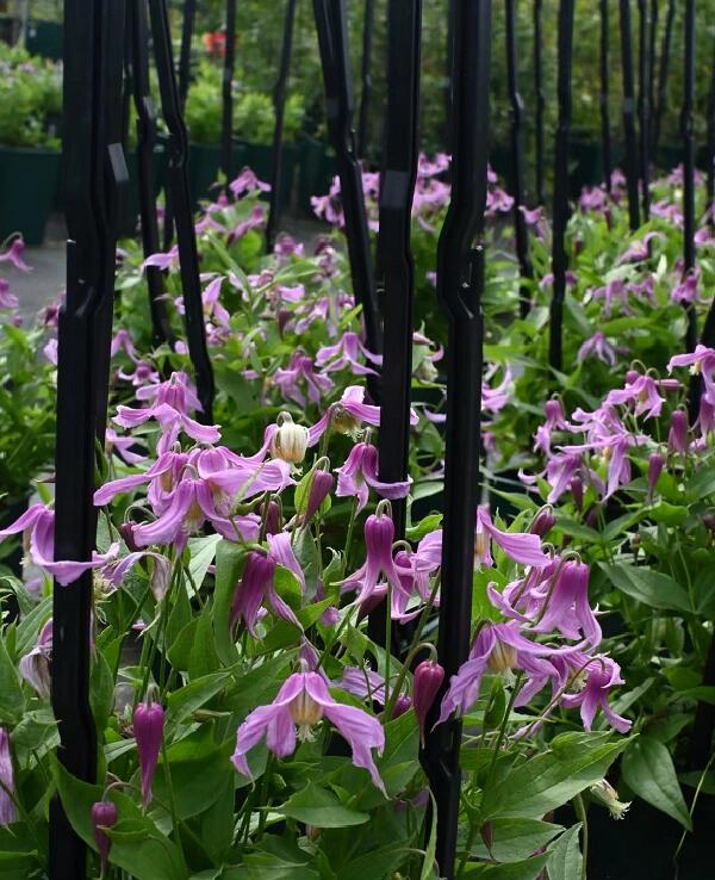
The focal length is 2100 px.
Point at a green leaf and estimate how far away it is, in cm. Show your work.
Position in the image: (553, 775)
Edges: (482, 816), (625, 738)
Size in the image = √((625 − 482)² + (816 − 738)²) = 163 px
Actual size ≈ 7.2 cm
Depth = focal length × actual size ÷ size in the image = 2100 × 7.2 ÷ 163 = 92.8 cm
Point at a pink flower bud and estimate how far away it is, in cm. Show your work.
Position in the image: (148, 742)
Edges: (145, 805), (149, 702)
Size in the image = √((149 − 145)² + (805 − 702)²) = 103 px
Actual size ≈ 4.1 cm
Depth = focal length × actual size ÷ size in the image = 2100 × 4.1 ÷ 103 = 83.6 cm
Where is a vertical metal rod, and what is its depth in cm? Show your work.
Position in the image: (460, 388)
Edges: (442, 877), (472, 6)
Size in the image = √((472 − 442)² + (877 − 6)²) = 872 px
Actual size ≈ 35.2 cm
Depth = focal length × actual size ÷ size in the image = 2100 × 35.2 ÷ 872 = 84.8 cm
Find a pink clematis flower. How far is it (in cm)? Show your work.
Position in the image: (304, 718)
Edges: (243, 722), (384, 731)
Size in the image = √((384 − 243)² + (731 − 722)²) = 141 px
Actual size ≈ 5.5 cm
Depth = focal length × actual size ÷ size in the image = 2100 × 5.5 ÷ 141 = 81.9 cm
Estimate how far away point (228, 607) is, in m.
0.88
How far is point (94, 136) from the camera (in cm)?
80.6
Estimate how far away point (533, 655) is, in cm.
87.6
